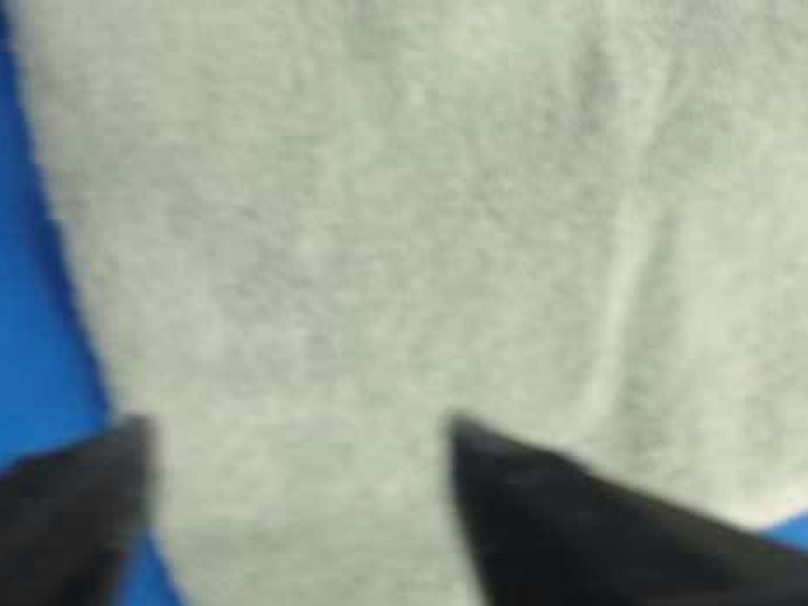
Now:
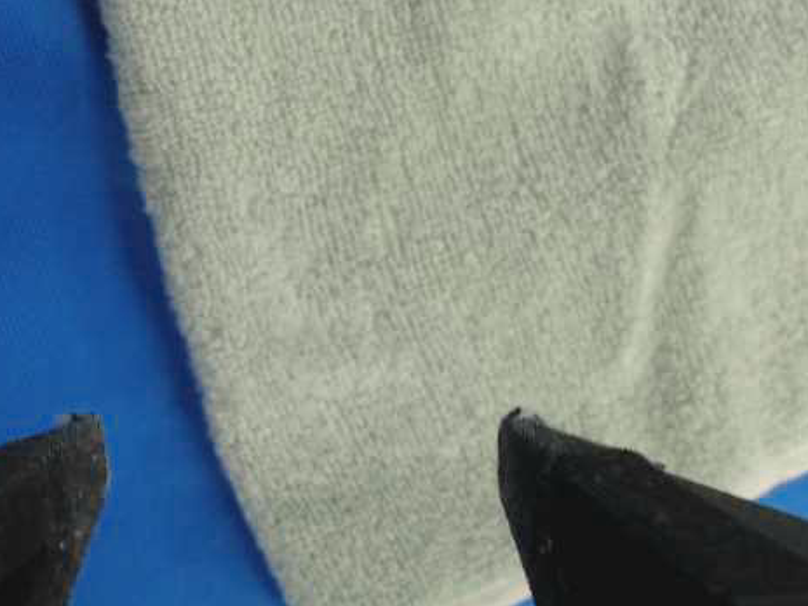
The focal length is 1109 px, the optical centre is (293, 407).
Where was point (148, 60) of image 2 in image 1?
[56, 51]
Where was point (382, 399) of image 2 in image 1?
[315, 432]
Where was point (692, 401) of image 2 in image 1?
[662, 442]
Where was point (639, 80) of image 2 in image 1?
[615, 86]
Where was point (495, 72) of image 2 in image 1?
[452, 73]
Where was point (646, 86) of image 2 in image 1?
[622, 92]
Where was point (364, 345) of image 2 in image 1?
[297, 373]
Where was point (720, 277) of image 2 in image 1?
[697, 307]
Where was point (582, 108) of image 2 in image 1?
[548, 116]
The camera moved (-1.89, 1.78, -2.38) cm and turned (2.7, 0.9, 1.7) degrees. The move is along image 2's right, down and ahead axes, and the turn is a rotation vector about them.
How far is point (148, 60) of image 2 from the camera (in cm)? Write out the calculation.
Same point in image 1: (56, 51)
Lens distortion: small
Corrected for the turn = (56, 51) rotated by (-2.7, -0.9, -1.7) degrees = (32, 114)
Parallax in x = 32 − 148 = -116 px
Pixels from centre = 32 − 293 = -261 px
Depth = (focal length × move right − pixels from centre × move ahead) ÷ parallax = (1109 × (-1.89) − (-261) × (-2.38)) ÷ (-116) = (-2096.01 − 621.18) ÷ (-116) = -2717.19 ÷ (-116) = 23.4 cm
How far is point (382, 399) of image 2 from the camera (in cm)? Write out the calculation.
Same point in image 1: (315, 432)
Lens distortion: small
Corrected for the turn = (315, 432) rotated by (-2.7, -0.9, -1.7) degrees = (299, 484)
Parallax in y = 484 − 399 = 85 px
Pixels from centre = 484 − 407 = 77 px
Depth = (focal length × move down − pixels from centre × move ahead) ÷ parallax = (1109 × 1.78 − 77 × (-2.38)) ÷ 85 = (1974.02 − (-183.26)) ÷ 85 = 2157.28 ÷ 85 = 25.4 cm
